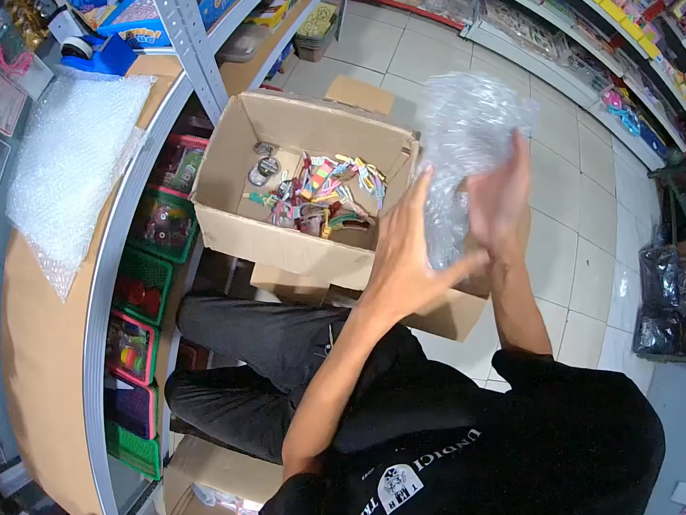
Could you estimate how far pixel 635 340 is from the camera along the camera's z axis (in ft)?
3.615

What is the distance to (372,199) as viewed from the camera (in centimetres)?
63.9

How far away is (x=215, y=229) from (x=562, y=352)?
4.920ft

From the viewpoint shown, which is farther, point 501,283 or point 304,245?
point 304,245

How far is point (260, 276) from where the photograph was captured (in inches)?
24.35

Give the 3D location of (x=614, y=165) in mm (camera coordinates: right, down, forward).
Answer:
(1696, -593, 1207)

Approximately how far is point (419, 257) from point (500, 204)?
0.351ft

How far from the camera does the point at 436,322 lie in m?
0.569

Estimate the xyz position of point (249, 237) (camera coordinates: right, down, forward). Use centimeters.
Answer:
(-15.4, -3.3, 47.2)

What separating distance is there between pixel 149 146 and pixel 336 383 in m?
0.383

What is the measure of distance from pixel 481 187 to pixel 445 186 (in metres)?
0.042

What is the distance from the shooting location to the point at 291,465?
30.3cm

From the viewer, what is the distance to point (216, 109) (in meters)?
0.449

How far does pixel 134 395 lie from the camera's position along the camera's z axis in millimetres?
492

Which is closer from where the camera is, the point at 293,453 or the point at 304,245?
the point at 293,453

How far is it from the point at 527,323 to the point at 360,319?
21.0 cm

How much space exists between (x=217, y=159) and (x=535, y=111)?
1.616 ft

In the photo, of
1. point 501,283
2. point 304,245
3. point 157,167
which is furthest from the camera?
point 157,167

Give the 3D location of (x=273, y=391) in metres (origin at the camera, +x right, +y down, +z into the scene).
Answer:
(-0.140, 0.258, 0.522)

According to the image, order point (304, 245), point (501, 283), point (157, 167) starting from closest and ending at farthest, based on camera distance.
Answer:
point (501, 283) < point (304, 245) < point (157, 167)

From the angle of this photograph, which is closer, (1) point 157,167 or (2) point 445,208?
(2) point 445,208

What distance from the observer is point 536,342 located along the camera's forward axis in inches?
12.30

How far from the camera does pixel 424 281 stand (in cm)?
28.8
